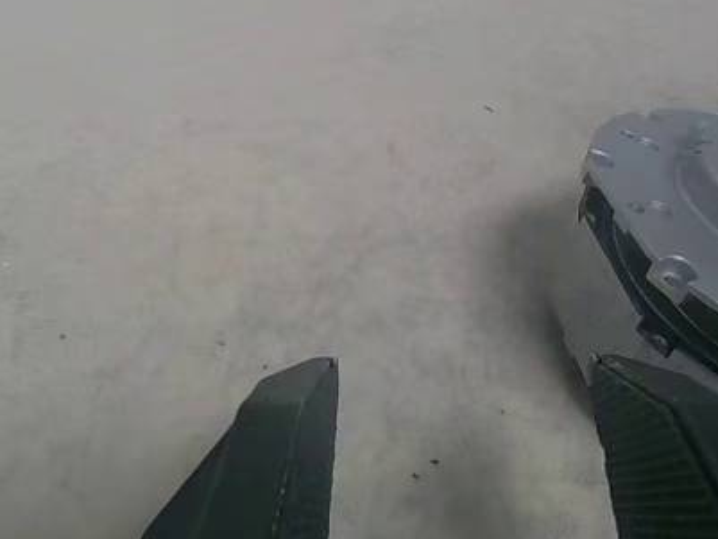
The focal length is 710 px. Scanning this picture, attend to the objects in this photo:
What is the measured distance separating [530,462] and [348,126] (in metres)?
0.110

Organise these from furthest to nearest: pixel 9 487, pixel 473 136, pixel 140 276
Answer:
pixel 473 136
pixel 140 276
pixel 9 487

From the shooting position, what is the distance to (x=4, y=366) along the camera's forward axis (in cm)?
13.1

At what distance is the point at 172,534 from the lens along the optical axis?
6.5cm

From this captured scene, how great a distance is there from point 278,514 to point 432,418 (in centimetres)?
6.9

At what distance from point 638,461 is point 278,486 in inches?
1.83

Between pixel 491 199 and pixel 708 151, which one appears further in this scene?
pixel 491 199

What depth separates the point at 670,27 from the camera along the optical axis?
0.837 ft

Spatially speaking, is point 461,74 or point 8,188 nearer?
point 8,188

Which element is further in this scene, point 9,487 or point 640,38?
point 640,38

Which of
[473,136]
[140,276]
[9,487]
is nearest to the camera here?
[9,487]

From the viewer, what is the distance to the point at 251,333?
0.141 metres

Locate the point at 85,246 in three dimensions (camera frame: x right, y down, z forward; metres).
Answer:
(-0.060, -0.005, 0.156)

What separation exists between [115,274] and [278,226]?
38 millimetres

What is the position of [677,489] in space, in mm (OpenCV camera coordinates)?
(33, 23, 70)

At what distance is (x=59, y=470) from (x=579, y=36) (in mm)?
214

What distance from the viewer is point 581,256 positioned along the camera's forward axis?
0.133 m

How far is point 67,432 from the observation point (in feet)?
0.400

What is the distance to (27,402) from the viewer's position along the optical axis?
0.414 ft

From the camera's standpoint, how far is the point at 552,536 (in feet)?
0.370

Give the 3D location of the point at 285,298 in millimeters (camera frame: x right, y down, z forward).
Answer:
(-15, 6, 149)

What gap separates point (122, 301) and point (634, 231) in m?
0.099

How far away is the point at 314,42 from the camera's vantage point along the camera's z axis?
227 millimetres
